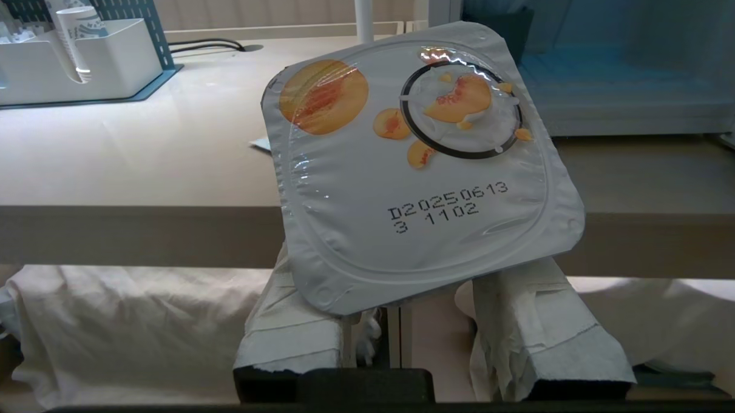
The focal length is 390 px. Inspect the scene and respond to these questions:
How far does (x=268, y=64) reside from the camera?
0.81 m

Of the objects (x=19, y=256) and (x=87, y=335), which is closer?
(x=19, y=256)

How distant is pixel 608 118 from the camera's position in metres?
0.46

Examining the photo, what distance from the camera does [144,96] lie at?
0.70m

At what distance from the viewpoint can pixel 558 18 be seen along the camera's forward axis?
0.59 meters

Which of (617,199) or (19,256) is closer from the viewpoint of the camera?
(617,199)

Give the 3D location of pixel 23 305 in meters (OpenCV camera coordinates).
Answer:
(-0.671, 0.194, 0.772)

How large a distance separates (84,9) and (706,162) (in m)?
0.91

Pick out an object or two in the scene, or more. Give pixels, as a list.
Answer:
- cup (421,166)

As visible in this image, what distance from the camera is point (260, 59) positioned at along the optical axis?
33.50 inches

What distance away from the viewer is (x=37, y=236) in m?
0.47

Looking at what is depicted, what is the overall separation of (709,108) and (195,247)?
0.62 meters

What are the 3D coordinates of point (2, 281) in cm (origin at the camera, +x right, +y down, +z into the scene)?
(-74.7, 15.4, 81.1)

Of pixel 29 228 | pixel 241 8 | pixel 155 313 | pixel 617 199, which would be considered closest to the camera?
pixel 617 199

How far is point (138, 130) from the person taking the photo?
583 mm

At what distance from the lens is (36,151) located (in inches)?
21.60

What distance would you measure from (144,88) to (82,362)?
1.860 feet

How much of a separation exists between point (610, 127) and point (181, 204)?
50.1 cm
